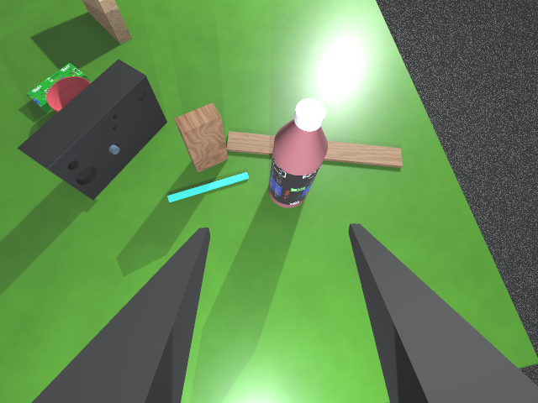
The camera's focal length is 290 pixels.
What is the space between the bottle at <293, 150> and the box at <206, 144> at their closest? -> 0.080 m
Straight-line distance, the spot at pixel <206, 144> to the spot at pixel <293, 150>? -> 0.156 m
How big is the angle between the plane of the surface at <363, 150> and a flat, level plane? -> 0°
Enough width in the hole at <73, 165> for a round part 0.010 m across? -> yes
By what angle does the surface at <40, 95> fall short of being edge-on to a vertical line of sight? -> 90°
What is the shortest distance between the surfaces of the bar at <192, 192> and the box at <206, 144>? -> 0.026 m
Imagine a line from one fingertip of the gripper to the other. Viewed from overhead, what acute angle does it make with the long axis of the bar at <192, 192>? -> 19°
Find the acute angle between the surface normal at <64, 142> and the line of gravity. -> 0°
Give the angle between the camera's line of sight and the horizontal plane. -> 70°
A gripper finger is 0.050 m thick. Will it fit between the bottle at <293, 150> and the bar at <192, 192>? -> no
